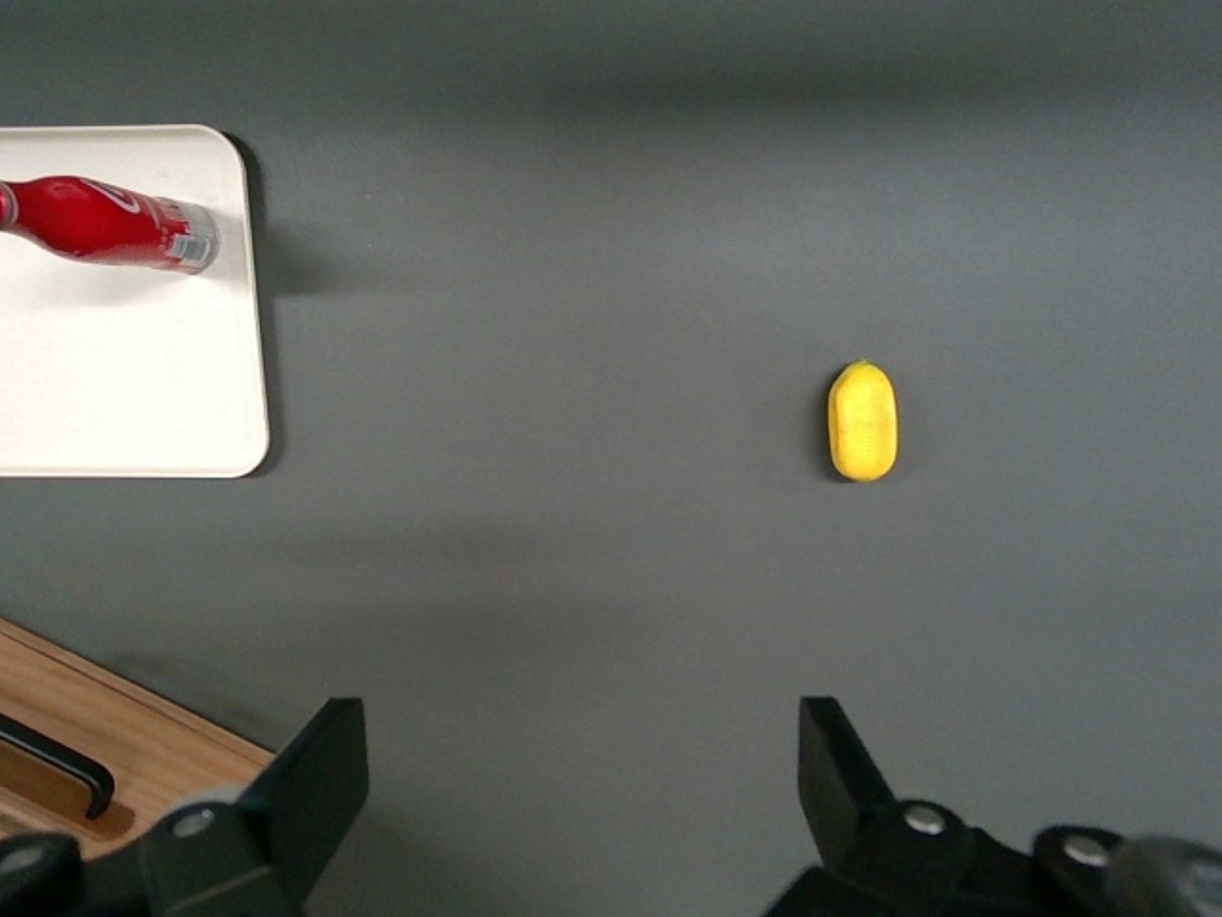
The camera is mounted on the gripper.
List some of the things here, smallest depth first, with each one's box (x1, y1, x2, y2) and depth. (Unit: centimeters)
1. red bottle: [0, 176, 218, 273], 43.4 cm
2. yellow toy fruit: [829, 361, 897, 481], 51.7 cm
3. wooden box: [0, 621, 271, 858], 57.6 cm
4. white tray: [0, 126, 269, 478], 58.1 cm

